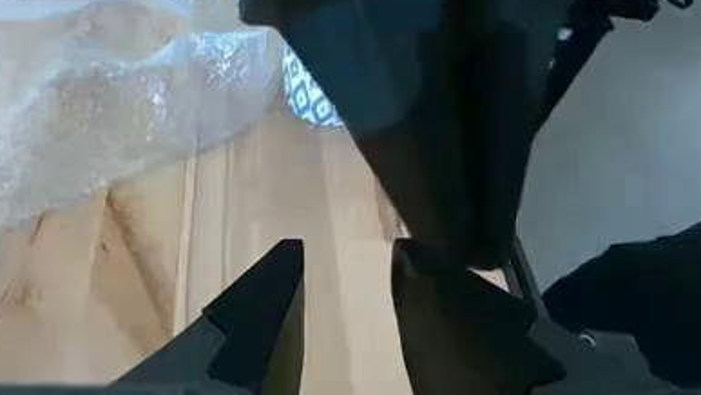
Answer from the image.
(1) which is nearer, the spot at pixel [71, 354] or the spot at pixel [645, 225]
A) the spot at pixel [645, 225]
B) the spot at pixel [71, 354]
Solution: B
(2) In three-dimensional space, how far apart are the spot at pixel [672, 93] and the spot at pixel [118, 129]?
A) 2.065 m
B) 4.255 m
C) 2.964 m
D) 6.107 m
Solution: A
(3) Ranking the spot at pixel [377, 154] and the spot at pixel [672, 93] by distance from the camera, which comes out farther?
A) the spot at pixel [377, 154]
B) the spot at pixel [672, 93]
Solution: B
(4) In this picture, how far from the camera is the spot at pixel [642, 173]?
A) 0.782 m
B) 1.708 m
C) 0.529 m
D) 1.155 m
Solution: B
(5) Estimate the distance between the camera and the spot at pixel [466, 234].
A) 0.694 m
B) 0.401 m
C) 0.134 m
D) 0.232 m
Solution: C
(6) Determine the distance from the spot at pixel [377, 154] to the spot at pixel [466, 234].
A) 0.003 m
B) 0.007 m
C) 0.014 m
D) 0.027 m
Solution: D
